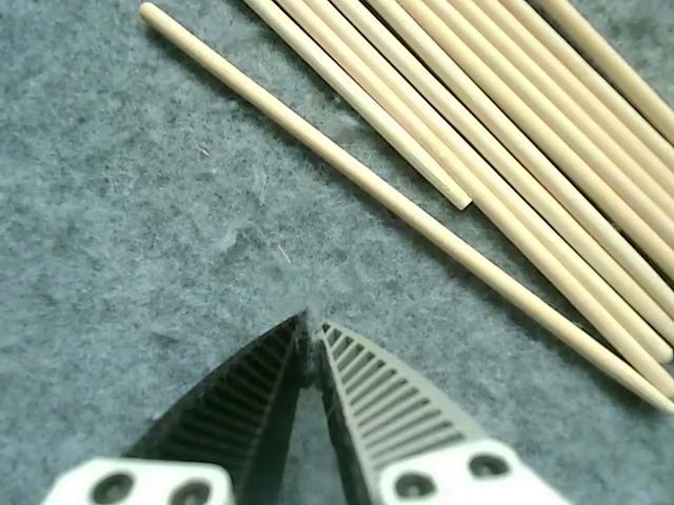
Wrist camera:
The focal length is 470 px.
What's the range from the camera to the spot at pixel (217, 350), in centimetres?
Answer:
13.4 cm
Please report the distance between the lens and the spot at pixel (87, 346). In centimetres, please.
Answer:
13.5 cm
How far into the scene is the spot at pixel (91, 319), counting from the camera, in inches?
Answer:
5.3 in
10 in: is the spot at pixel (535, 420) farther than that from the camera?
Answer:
no
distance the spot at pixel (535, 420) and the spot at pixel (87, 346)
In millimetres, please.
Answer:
126 mm
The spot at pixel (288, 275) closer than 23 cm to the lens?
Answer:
yes
